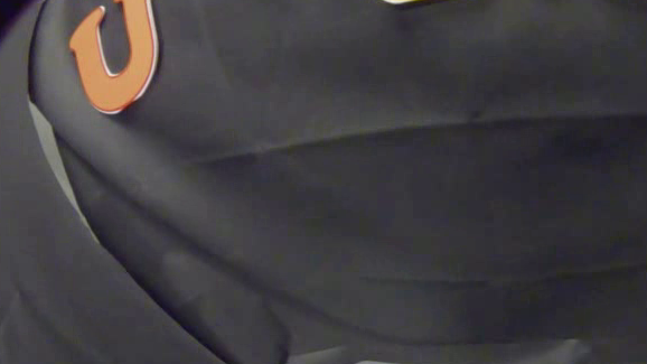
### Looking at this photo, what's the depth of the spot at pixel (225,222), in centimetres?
69.0 cm, roughly.

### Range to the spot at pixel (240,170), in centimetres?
Looks like 59.3 cm.

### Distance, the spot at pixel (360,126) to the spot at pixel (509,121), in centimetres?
Looks like 18.4 cm.

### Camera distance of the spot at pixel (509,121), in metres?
About 0.374 m from the camera.

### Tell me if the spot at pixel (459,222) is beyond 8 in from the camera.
Yes.

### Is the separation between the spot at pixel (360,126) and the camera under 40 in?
Yes.

